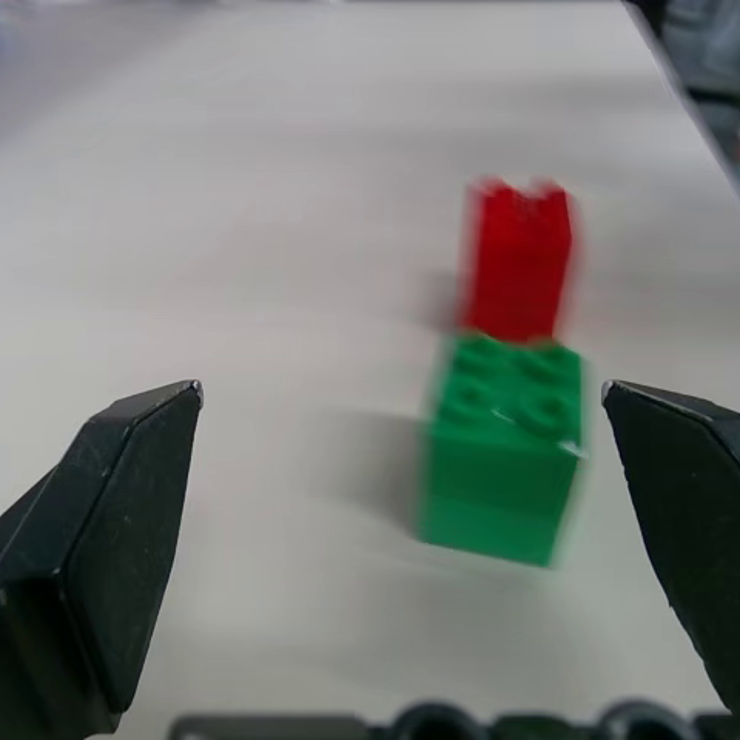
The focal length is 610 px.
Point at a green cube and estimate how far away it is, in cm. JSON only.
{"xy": [503, 432], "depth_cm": 11.4}
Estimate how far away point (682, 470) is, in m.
0.081
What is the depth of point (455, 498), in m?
0.124
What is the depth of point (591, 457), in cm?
15.1
